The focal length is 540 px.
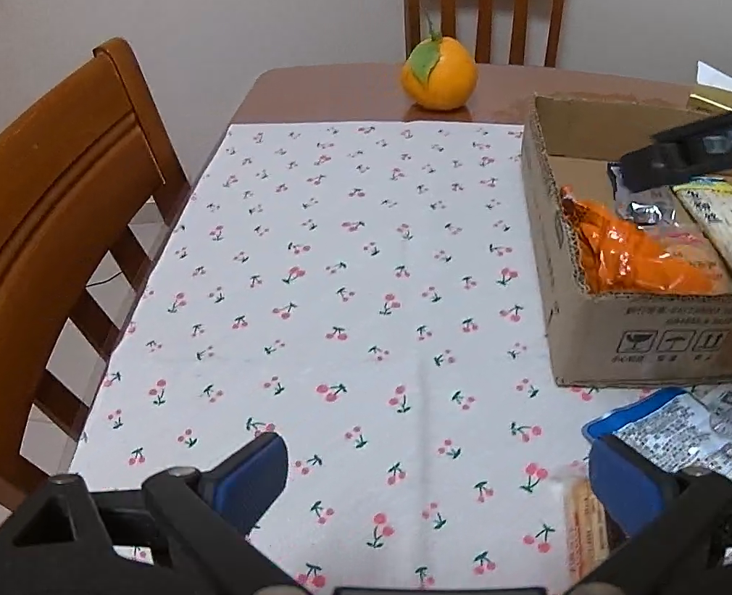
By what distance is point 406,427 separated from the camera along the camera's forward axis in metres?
0.287

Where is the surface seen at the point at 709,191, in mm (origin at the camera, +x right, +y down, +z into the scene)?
(289, -94, 385)

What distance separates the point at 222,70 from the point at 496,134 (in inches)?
41.83

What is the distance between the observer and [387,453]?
0.911ft

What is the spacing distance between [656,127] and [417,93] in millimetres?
242

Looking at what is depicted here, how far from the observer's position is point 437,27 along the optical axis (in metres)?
1.142

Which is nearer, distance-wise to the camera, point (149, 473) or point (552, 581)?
point (552, 581)

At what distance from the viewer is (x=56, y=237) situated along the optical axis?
0.392 metres

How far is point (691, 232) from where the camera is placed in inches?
14.13

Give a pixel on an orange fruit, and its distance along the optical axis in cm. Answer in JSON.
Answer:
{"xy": [437, 76], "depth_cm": 50.5}

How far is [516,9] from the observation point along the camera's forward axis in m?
1.086

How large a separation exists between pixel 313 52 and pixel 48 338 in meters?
1.113

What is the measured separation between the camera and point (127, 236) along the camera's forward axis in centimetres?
48.7

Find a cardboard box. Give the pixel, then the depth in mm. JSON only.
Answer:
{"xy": [721, 340], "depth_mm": 253}

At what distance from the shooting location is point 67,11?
118.7cm

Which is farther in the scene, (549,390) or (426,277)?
(426,277)

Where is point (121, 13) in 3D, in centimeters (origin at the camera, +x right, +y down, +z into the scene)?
(-68.1, -75.4, 119.9)

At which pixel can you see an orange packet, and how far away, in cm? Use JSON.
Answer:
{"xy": [633, 256], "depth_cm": 30.6}

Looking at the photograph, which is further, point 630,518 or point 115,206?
point 115,206

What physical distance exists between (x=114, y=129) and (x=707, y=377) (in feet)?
1.701
